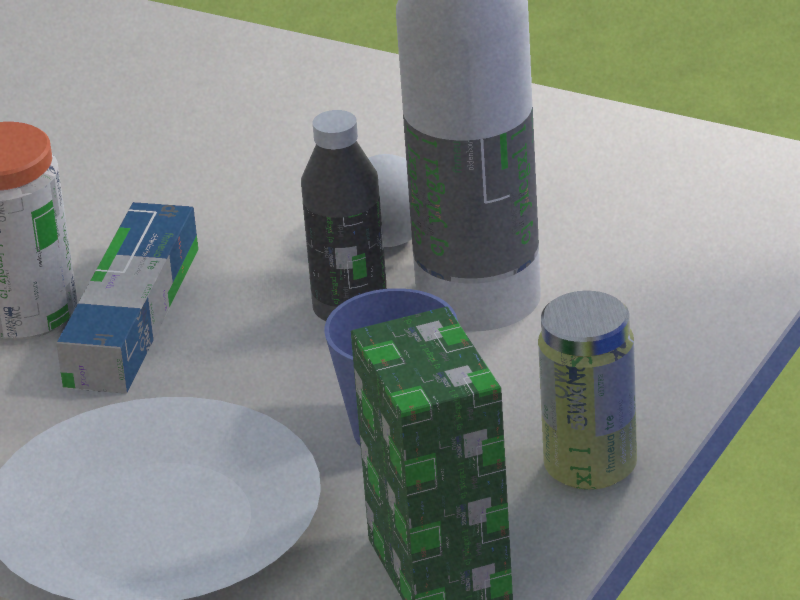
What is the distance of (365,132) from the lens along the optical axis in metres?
2.456

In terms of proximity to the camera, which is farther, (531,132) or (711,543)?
(711,543)

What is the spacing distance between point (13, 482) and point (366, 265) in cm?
30.1

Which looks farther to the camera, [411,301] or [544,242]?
[544,242]

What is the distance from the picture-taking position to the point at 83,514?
2.078 metres

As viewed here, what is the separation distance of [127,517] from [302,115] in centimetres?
50.8

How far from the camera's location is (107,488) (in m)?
2.099

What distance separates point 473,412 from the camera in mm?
1897

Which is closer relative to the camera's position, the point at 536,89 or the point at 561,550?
the point at 561,550

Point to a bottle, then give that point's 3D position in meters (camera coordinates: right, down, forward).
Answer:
(341, 215), at (-0.040, -0.058, 2.193)

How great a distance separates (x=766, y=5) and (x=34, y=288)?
2.269 m

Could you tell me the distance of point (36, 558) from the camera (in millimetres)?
2029

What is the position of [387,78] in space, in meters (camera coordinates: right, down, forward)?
(-0.010, -0.174, 2.522)

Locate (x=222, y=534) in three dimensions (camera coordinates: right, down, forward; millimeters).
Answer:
(-113, 150, 2052)

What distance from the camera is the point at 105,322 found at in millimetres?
2196

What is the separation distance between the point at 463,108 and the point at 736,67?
2122 millimetres

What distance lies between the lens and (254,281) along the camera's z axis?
2.297 meters

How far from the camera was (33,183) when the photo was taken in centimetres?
219.1
